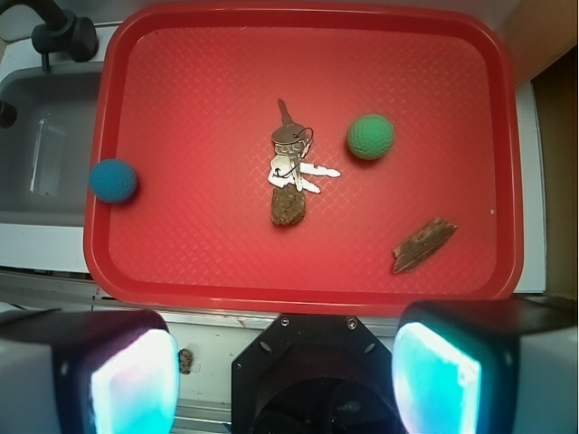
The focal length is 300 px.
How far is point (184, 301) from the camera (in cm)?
28.1
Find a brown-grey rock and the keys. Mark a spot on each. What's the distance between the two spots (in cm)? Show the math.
Brown-grey rock: pixel (287, 205), depth ≈ 29.0 cm
Keys: pixel (295, 159), depth ≈ 30.1 cm
Offset in the image plane ≈ 4.8 cm
Depth offset = 30.1 − 29.0 = 1.1 cm
Total distance = √(offset in the image plane² + depth offset²) = √(4.8² + 1.1²) = 4.9 cm
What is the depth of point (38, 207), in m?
0.327
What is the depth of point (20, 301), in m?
0.318
